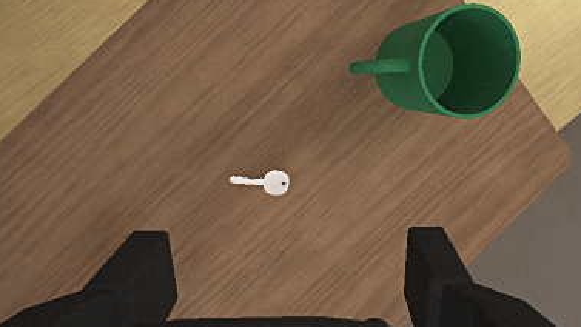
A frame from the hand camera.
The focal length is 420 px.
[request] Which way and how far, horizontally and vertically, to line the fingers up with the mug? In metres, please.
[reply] You'd go 0.132m to the right and 0.025m up.
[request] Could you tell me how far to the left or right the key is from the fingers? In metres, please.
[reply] That's 0.041m to the left.
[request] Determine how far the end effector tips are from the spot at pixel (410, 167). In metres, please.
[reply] My estimate: 0.311m.
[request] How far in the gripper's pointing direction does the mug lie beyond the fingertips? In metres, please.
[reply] Around 0.303m to go.
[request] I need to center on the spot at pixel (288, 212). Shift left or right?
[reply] Left, as far as I can tell.
